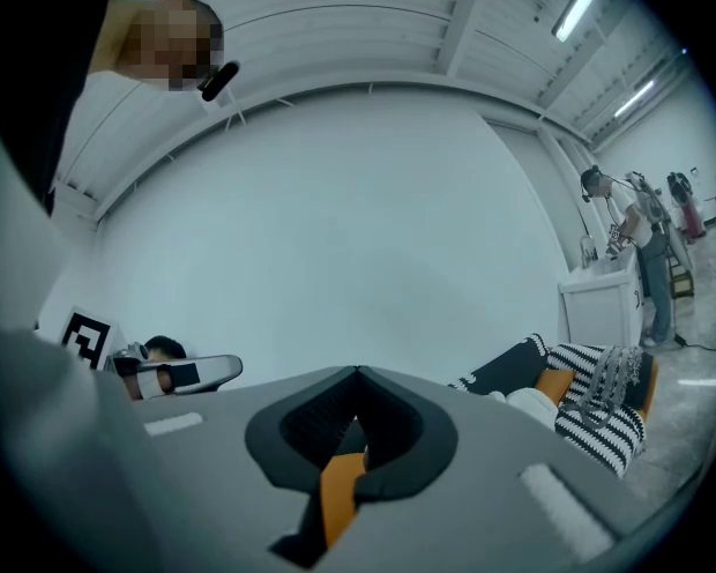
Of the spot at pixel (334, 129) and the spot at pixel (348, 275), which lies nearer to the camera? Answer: the spot at pixel (348, 275)
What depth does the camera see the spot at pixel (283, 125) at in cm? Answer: The camera is 87.3 centimeters from the spot at pixel (283, 125).
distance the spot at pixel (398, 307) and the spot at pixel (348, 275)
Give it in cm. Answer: They're about 25.8 centimeters apart.
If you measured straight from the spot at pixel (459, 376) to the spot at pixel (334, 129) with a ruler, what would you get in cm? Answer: It's about 153.0 centimeters.
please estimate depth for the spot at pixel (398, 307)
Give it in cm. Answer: Approximately 73.2 centimeters.
